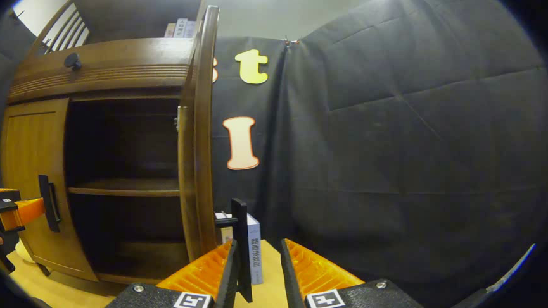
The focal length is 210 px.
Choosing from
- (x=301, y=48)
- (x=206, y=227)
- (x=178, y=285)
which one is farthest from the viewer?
(x=301, y=48)

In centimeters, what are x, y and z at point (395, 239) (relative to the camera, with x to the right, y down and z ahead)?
(41.0, 32.2, 53.7)

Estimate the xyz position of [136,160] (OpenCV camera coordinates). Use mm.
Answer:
(-473, 27, 588)

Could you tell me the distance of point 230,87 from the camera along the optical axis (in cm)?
109.4

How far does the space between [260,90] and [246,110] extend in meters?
0.17

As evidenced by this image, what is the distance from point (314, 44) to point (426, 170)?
35.68 inches

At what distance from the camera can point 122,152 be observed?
56.7 cm

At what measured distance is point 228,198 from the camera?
1.07 metres

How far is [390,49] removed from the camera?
59.1cm

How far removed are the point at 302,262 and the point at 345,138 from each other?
0.72 metres

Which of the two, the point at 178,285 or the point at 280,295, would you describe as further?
the point at 280,295

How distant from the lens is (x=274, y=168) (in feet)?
3.64

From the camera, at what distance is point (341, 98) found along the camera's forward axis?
2.584 feet

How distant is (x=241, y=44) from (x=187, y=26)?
2.094 ft

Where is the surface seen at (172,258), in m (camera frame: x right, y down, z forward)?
(-0.306, 0.372, 0.496)

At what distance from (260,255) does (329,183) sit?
16.61 inches

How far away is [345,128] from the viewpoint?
0.76 metres

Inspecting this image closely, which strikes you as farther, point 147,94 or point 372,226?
point 372,226

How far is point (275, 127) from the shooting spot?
114.9 cm

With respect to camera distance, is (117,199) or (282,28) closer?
(117,199)

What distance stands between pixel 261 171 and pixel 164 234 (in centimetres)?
64.2

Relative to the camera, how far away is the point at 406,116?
0.56 m

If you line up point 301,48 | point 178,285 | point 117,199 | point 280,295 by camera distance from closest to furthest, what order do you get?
point 178,285 → point 280,295 → point 117,199 → point 301,48
